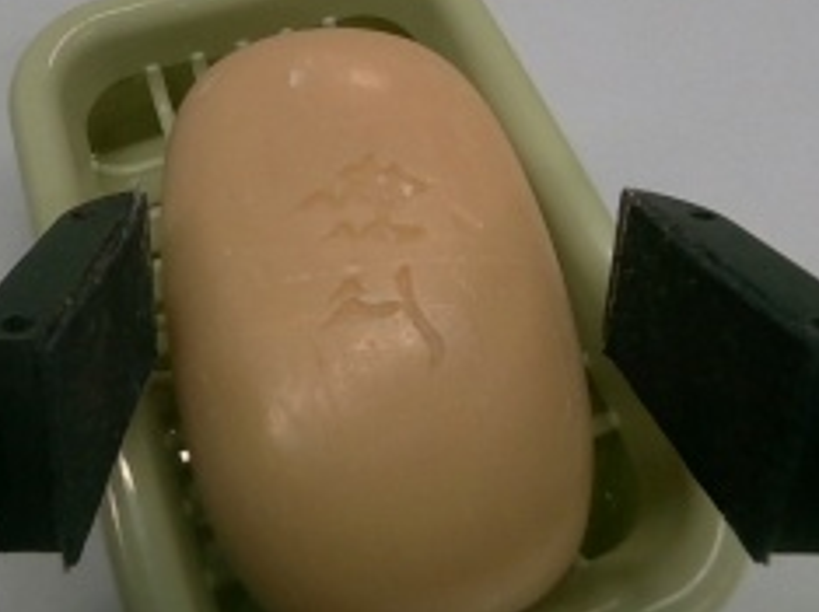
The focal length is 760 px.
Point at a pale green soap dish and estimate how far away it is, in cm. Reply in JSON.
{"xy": [113, 64], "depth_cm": 13.6}
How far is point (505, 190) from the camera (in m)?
0.084
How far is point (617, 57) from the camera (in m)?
0.171
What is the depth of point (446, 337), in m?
0.074
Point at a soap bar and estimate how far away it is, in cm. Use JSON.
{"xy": [379, 372], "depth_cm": 7.3}
